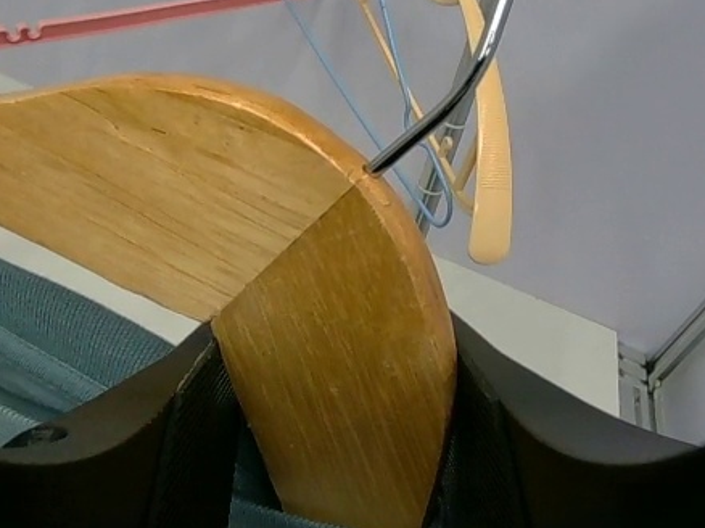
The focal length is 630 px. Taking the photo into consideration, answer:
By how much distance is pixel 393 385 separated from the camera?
0.362ft

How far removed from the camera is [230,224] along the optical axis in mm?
104

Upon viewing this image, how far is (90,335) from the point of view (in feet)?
0.503

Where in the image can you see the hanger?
(140, 185)

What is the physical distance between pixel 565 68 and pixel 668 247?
26.5 centimetres

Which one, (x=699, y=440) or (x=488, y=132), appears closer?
(x=488, y=132)

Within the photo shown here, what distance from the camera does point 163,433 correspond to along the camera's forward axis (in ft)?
0.264

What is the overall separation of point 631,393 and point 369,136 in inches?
18.66

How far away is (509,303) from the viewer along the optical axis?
2.817ft

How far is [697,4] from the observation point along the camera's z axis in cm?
60.9

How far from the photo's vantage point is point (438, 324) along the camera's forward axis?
107 millimetres

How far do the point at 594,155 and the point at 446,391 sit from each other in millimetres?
697

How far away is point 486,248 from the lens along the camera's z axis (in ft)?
1.225

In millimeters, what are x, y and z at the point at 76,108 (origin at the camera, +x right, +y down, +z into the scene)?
(-44, -25, 98)

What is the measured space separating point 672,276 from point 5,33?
30.30 inches

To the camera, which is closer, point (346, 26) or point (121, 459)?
point (121, 459)

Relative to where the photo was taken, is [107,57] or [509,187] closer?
[509,187]

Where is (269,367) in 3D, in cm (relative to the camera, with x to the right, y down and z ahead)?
(-1.5, 1.9, 11.5)
